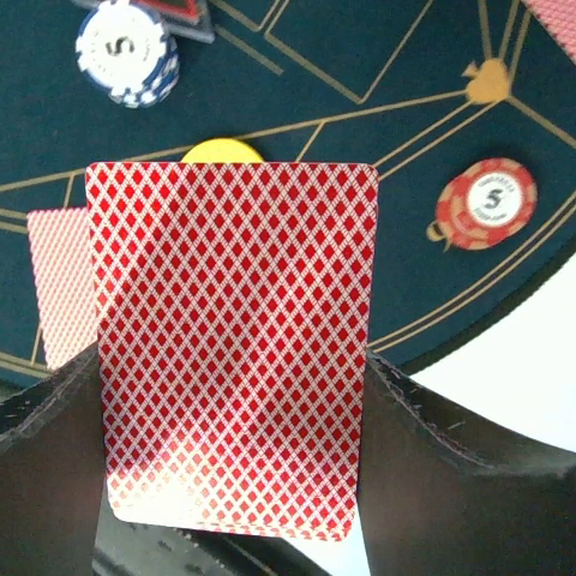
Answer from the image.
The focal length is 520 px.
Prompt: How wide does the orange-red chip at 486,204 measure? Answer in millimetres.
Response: about 45 millimetres

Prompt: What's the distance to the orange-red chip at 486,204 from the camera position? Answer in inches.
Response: about 10.1 inches

